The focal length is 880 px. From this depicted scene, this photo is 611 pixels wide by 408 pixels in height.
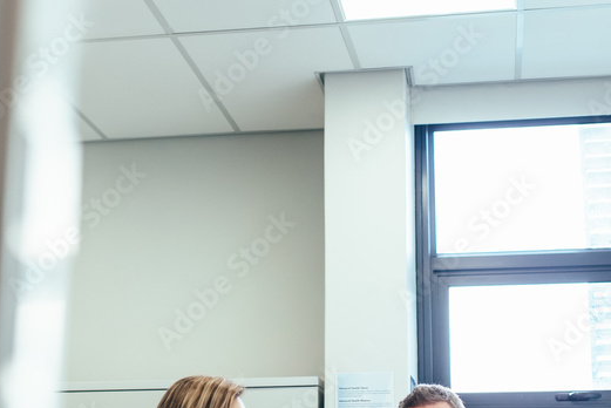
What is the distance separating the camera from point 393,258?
3467 millimetres

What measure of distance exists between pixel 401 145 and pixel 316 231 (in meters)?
0.63

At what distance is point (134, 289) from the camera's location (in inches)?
160

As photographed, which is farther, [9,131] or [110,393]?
[110,393]

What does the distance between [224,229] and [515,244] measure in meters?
1.31

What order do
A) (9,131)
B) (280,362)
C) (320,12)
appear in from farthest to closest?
(280,362)
(320,12)
(9,131)

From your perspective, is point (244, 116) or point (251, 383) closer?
point (251, 383)

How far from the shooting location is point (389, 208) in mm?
3529

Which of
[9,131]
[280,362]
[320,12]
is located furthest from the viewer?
[280,362]

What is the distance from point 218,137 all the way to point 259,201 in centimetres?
39

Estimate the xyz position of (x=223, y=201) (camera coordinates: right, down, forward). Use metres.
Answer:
(-0.38, -0.01, 4.11)

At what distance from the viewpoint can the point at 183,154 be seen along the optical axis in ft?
13.9

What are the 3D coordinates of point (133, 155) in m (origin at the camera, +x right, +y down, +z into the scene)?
(-0.82, -0.23, 4.27)

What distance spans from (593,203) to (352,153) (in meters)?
1.06

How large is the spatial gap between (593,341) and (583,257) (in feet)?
1.16

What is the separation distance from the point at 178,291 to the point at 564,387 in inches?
68.6

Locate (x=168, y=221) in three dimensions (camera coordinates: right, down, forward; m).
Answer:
(-0.64, 0.08, 4.13)

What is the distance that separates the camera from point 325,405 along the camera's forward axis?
11.1 ft

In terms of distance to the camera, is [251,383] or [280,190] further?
[280,190]

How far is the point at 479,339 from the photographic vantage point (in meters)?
3.65

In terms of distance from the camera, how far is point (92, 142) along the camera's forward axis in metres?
4.29

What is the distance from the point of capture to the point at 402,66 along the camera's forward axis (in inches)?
143

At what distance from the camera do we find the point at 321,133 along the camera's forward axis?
4136 mm
